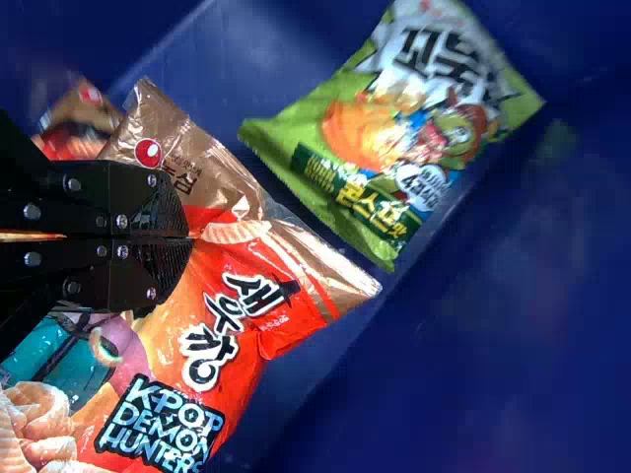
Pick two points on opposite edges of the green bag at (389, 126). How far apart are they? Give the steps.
Actual size ≈ 21.4 cm
Opposite edges: (307, 206), (485, 34)
Apparent size = sqrt((485 - 307)^2 + (206 - 34)^2) = 248 px
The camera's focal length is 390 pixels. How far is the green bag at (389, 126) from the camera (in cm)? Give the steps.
Distance = focal length * actual size / apparent size = 390 * 21.4 / 248 = 33.7 cm
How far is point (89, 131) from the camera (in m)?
0.30
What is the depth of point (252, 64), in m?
0.36
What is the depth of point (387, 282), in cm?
35.7
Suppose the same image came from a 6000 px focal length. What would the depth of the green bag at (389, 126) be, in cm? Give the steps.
Distance = focal length * actual size / apparent size = 6000 * 21.4 / 248 = 517.7 cm
